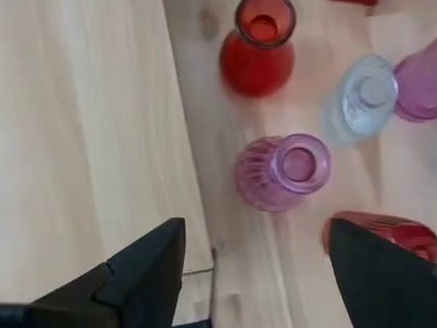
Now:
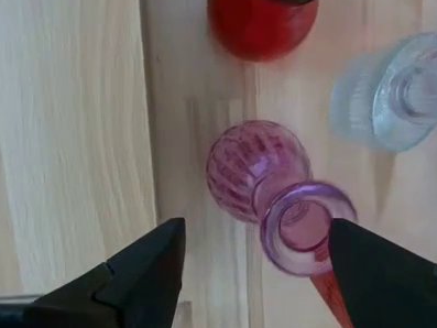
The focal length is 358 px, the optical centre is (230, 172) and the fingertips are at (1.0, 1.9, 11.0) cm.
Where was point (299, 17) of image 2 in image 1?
[281, 59]
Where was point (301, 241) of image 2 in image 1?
[294, 173]
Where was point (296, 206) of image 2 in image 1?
[290, 154]
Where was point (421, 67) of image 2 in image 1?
[368, 75]
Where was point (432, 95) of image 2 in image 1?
[379, 91]
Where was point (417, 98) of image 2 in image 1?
[370, 95]
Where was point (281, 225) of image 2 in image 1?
[281, 166]
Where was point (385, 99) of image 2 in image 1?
[349, 101]
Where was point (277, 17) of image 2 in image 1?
[265, 60]
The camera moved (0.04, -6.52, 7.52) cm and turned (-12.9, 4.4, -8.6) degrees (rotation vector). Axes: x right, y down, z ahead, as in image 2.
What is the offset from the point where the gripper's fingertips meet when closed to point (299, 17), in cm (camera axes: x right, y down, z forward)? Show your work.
Same point in image 1: (281, 59)
Lens distortion: small
Corrected for the turn = (281, 59) rotated by (12.9, -4.4, 8.6) degrees = (281, -28)
Shift in y = -28 − 17 = -45 px
Pixels from centre = -28 − 172 = -200 px
Depth = (focal length × move down − pixels from centre × move ahead) ÷ shift = (358 × (-6.52) − (-200) × 7.52) ÷ (-45) = (-2334.16 − (-1504)) ÷ (-45) = -830.16 ÷ (-45) = 18.4 cm
Right of the camera = (x − centre x) × depth ÷ focal length = (299 − 230) × 18.4 ÷ 358 = 3.5 cm
Down from the camera = (y − centre y) × depth ÷ focal length = (17 − 172) × 18.4 ÷ 358 = -8.0 cm
Offset = (right, down, depth) − fingertips = (3.5, -8.0, 18.4) − (1.0, 1.9, 11.0) = (2.5, -9.9, 7.4) cm
Would the fingertips close on that exact spot? no
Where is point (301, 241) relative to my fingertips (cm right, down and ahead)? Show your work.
Same point in image 1: (294, 173)
Lens distortion: small
Corrected for the turn = (294, 173) rotated by (12.9, -4.4, 8.6) degrees = (272, 100)
Shift in y = 100 − 241 = -141 px
Pixels from centre = 100 − 172 = -72 px
Depth = (focal length × move down − pixels from centre × move ahead) ÷ shift = (358 × (-6.52) − (-72) × 7.52) ÷ (-141) = (-2334.16 − (-541.44)) ÷ (-141) = -1792.72 ÷ (-141) = 12.7 cm
Right of the camera = (x − centre x) × depth ÷ focal length = (301 − 230) × 12.7 ÷ 358 = 2.5 cm
Down from the camera = (y − centre y) × depth ÷ focal length = (241 − 172) × 12.7 ÷ 358 = 2.4 cm
Offset = (right, down, depth) − fingertips = (2.5, 2.4, 12.7) − (1.0, 1.9, 11.0) = (1.5, 0.5, 1.7) cm
Would the fingertips close on that exact spot? maybe
